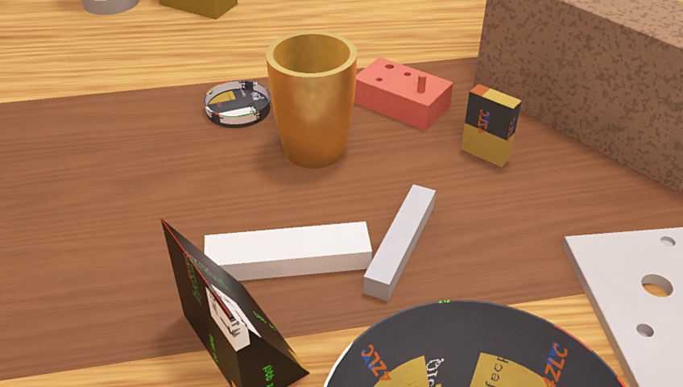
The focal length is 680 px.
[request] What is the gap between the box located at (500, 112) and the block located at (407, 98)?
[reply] About 3.3 centimeters
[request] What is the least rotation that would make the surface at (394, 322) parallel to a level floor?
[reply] About 68 degrees
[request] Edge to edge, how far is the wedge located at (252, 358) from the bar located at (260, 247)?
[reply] About 0.4 centimeters
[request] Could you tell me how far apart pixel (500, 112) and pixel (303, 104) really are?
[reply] About 13.3 centimeters
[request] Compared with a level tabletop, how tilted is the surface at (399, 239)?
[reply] About 0 degrees
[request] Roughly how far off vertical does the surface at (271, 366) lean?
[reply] About 0 degrees
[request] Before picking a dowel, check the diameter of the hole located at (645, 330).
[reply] About 0.9 centimeters
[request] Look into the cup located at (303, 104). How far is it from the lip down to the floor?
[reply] About 7.6 centimeters
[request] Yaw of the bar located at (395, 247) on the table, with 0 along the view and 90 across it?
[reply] About 23 degrees
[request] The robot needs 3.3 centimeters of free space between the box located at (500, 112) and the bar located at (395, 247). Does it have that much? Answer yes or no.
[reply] Yes
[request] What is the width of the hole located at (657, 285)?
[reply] About 1.7 centimeters
